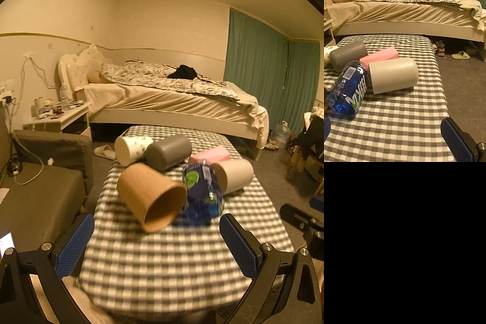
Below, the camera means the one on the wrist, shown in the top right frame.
Quick one: depth of the bed @ <408, 16>? Answer: 118.5 centimeters
Report the depth value at the checkered tablecloth @ <382, 149>. Answer: 19.9 centimeters
delta depth the grey cup @ <347, 55> vs the cream cup @ <394, 75>? Answer: 6.0 centimeters
From the camera, how far is the crumpled blue plastic package @ <348, 91>? Answer: 22.4 centimeters
What depth would a depth sensor at the camera report for the spot at <461, 7>? Answer: 105.8 centimeters
the camera and the pink block @ <380, 57> more than 22 centimeters apart? Yes or no? Answer: yes
Is the spot at <339, 96> or is the spot at <436, 76> the farther one from the camera? Answer: the spot at <436, 76>
What's the distance from my viewpoint to the spot at <408, 32>? Answer: 126.6 centimeters
